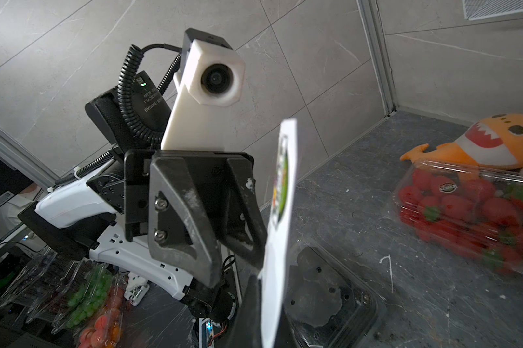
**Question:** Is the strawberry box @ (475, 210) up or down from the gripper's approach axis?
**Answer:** down

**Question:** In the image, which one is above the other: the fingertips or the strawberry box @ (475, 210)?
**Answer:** the strawberry box @ (475, 210)

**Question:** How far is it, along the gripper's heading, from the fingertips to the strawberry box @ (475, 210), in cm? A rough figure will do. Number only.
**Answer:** 23

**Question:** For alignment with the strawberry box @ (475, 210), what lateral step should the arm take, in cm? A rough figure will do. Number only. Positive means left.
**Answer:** -35

